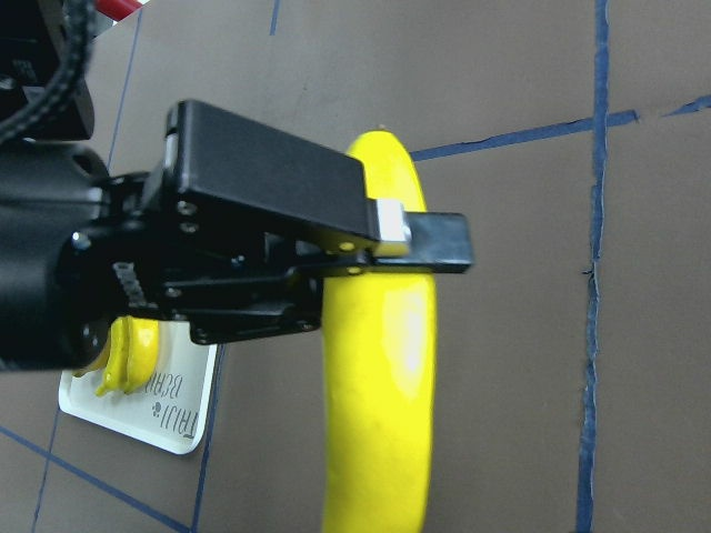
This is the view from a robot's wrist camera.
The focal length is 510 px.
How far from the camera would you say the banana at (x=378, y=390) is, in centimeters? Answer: Approx. 18 centimeters.
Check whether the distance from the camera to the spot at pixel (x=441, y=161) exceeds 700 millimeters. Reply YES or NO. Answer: NO.
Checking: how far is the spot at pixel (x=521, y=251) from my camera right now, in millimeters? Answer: Approx. 390 millimeters.
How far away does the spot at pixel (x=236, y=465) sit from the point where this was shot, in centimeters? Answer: Approx. 54 centimeters.
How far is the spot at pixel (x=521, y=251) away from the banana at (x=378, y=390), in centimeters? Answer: Approx. 24 centimeters.
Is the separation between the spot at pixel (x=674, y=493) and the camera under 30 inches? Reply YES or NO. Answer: YES.
